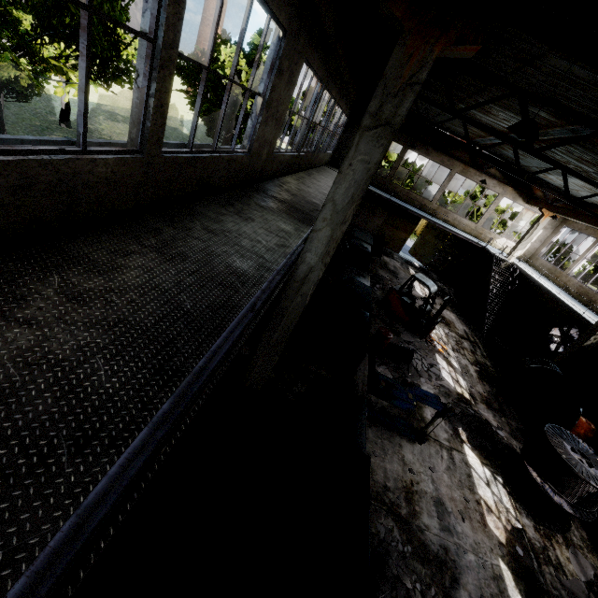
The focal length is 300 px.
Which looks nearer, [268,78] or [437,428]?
[268,78]

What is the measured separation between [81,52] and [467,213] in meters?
52.6

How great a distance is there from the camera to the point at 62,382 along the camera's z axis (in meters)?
2.20

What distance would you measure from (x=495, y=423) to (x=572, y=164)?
1323 centimetres

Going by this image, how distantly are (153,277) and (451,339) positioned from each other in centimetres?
1631

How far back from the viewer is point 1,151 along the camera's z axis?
2623 mm

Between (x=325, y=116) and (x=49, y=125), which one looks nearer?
(x=325, y=116)

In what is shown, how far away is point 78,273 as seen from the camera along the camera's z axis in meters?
3.16

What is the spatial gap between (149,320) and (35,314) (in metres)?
0.88

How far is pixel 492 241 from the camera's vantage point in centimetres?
2442

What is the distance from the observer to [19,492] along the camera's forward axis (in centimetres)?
164

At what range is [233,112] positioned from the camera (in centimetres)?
2047

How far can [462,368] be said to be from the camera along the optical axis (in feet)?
45.8

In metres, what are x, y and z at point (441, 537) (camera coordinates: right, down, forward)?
(3.26, 5.46, 6.84)

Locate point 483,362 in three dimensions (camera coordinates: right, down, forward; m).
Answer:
(9.59, 3.28, 15.54)

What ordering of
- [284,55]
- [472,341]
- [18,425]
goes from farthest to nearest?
[472,341]
[284,55]
[18,425]

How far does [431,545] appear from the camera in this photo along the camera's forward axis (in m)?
6.60

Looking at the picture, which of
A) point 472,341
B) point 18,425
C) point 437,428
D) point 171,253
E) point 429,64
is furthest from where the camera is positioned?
point 472,341

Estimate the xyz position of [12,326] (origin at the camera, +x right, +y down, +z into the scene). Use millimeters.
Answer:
(-2295, 221, 2396)

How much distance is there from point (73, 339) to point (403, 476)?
8.17m

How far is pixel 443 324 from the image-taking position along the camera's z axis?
17.5m

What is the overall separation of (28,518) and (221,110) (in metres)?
6.35

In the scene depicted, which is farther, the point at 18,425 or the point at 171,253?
the point at 171,253
